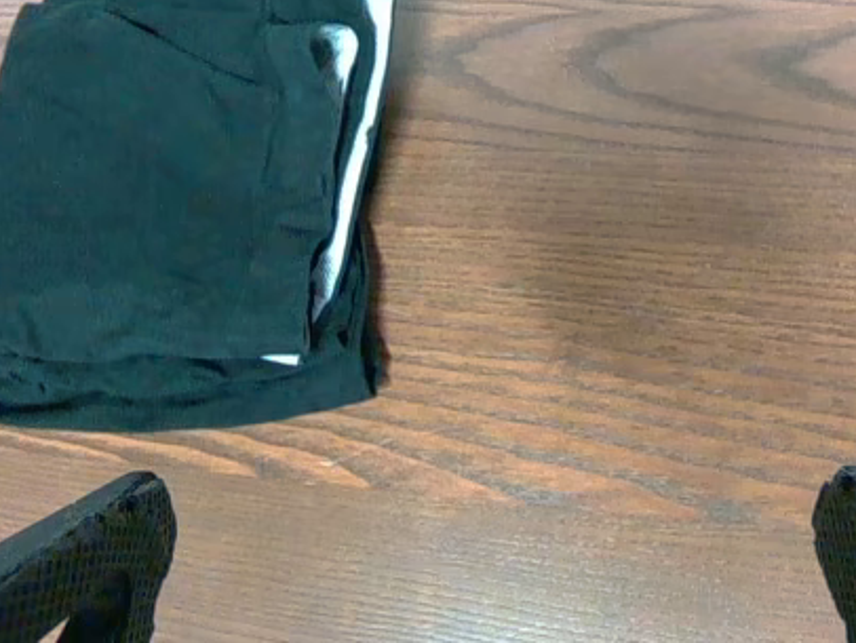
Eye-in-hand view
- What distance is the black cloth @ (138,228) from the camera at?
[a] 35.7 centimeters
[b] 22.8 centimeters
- a
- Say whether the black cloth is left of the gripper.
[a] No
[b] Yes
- b
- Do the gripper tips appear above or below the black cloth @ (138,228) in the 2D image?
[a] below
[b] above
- a
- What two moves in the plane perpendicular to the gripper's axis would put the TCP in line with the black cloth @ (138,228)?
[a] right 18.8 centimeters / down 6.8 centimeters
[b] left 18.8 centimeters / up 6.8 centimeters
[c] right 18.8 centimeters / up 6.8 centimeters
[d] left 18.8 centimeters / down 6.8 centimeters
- d
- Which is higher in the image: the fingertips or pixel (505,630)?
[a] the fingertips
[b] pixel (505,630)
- a
